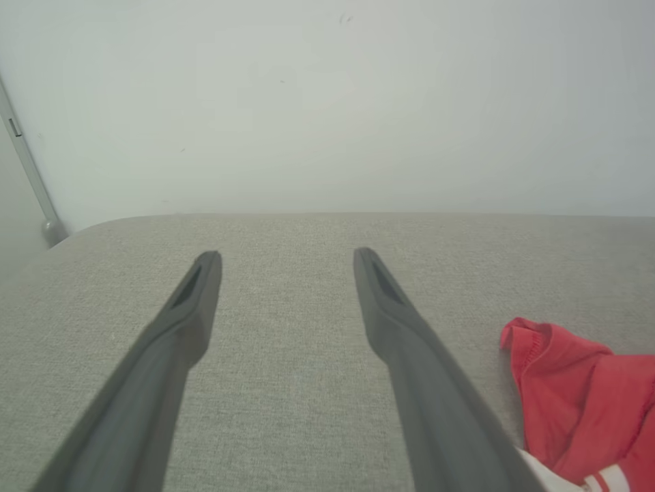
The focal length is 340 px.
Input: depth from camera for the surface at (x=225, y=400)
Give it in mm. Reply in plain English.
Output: Approximately 223 millimetres.
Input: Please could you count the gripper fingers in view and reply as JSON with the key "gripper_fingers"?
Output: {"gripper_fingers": 2}
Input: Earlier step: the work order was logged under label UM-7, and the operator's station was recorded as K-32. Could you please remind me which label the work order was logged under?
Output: Label UM-7
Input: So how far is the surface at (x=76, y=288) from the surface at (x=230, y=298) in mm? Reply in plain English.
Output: About 172 millimetres, straight-line.
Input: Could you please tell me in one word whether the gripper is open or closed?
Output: Open
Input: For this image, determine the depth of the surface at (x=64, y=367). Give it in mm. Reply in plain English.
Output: Roughly 242 millimetres.
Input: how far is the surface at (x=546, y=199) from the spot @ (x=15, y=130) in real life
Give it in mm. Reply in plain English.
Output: Looks like 1078 millimetres.
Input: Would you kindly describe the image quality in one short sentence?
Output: The image looks slightly hazy, with soft, even lighting.
